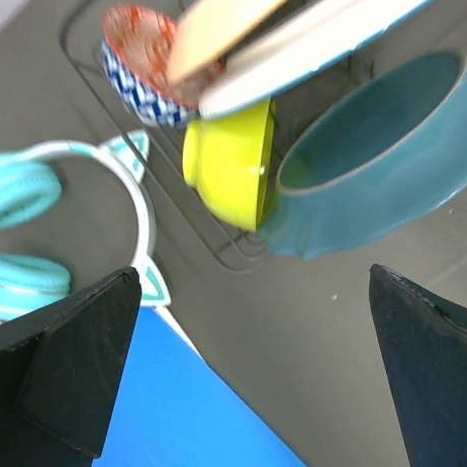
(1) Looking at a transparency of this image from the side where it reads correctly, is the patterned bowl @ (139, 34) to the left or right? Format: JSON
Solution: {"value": "left"}
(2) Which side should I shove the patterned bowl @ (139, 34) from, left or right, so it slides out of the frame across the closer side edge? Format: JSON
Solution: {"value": "right"}
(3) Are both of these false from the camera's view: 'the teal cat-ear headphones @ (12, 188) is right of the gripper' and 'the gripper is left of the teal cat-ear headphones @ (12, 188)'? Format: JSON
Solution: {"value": "yes"}
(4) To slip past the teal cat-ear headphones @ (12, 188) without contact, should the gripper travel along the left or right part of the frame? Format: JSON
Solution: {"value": "right"}
